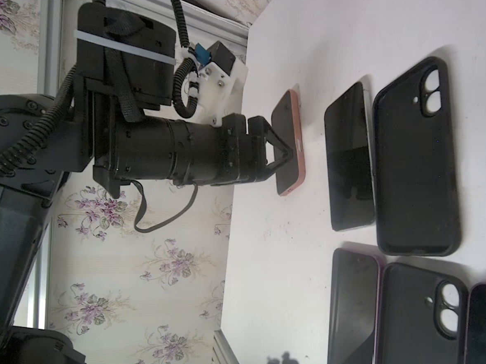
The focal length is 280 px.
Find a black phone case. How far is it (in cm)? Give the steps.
Pixel: (418, 220)
Opposite edges: (408, 70), (420, 255)
Size in the image = √((420 - 408)² + (255 - 70)²) = 185 px
True size ≈ 15.4 cm
Depth = focal length · true size / size in the image = 280 · 15.4 / 185 = 23.3 cm
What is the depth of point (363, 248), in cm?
29.3
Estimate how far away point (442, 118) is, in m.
0.22
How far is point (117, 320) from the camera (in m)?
0.67
